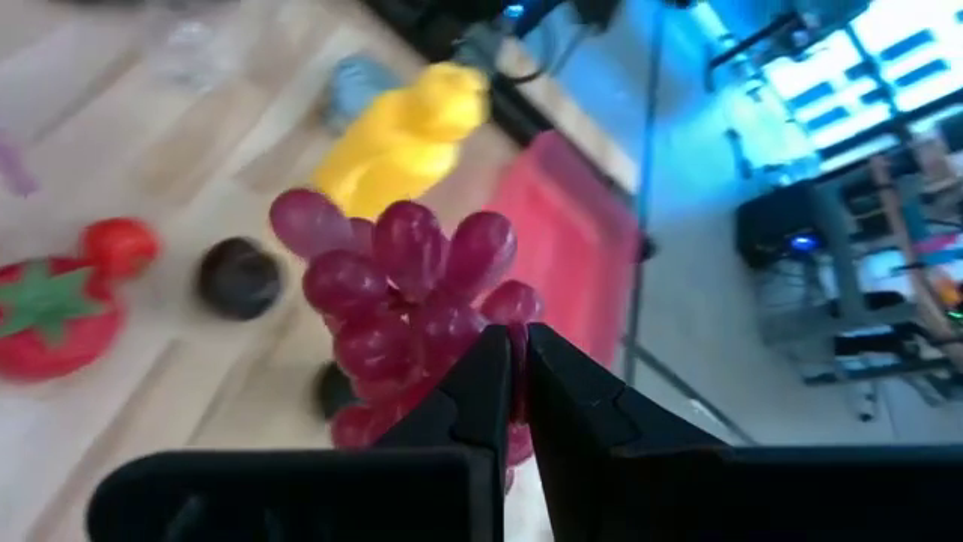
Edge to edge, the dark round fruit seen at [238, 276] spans 5.2 centimetres.
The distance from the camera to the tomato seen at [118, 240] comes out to 29.5 centimetres.
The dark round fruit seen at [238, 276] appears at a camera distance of 31.7 centimetres.
